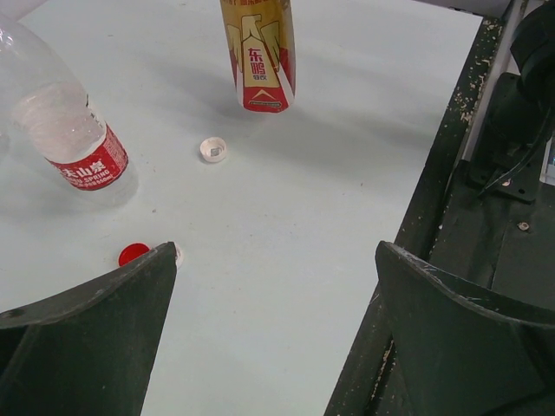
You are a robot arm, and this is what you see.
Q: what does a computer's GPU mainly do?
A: It runs lots of calculations in parallel, mostly for graphics and things like machine learning.
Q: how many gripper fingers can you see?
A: Two gripper fingers are visible.
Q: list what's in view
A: A clear plastic bottle, a gold and red drink container, some small round caps, a white table, dark gripper fingers and some black equipment off to the right.
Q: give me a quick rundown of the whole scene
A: The camera looks down at a white tabletop with drink containers and a few small round caps on it. Two dark gripper fingers come in from the bottom corners. Past the table edge on the right there's a dark surface with black hardware on it.
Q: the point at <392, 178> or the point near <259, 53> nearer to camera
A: The point near <259, 53>.
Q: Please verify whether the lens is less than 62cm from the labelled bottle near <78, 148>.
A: Yes.
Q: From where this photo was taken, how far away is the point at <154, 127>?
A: 44.0cm.
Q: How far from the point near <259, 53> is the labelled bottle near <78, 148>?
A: 19.1cm.
